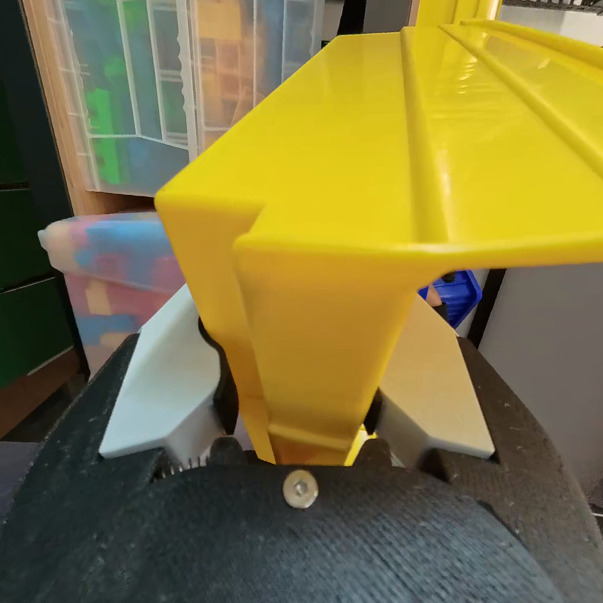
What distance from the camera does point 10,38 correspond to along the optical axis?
34.6 cm

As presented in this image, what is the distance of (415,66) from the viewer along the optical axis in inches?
4.59

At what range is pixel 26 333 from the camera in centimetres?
65.1

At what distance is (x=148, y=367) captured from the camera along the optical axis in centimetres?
7.9

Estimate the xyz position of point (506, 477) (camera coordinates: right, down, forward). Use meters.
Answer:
(0.040, 0.034, 0.056)

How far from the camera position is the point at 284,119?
86 millimetres

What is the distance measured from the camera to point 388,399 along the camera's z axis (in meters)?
0.071

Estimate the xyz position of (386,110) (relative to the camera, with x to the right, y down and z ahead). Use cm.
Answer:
(2.6, -5.9, 8.6)

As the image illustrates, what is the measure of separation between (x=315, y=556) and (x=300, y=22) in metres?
0.505

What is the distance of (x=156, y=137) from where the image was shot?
0.419 meters

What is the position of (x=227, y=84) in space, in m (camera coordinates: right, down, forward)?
(-0.103, -0.305, 0.394)

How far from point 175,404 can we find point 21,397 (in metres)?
1.378

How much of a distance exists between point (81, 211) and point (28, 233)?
0.330 m

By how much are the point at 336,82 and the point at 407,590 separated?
14.7cm

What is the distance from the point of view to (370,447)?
61 mm

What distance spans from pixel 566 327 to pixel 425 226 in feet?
3.471

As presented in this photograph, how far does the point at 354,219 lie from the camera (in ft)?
0.166
